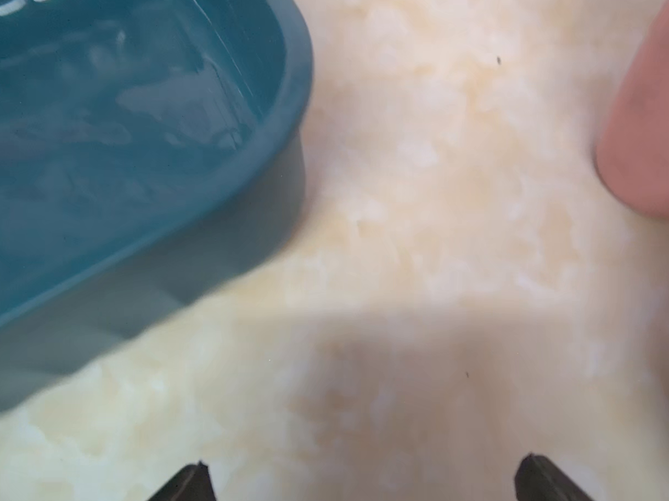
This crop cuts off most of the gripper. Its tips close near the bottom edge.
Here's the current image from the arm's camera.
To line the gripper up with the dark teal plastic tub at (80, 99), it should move 0.155 meters left and 0.077 meters up.
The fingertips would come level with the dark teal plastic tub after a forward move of 0.153 meters.
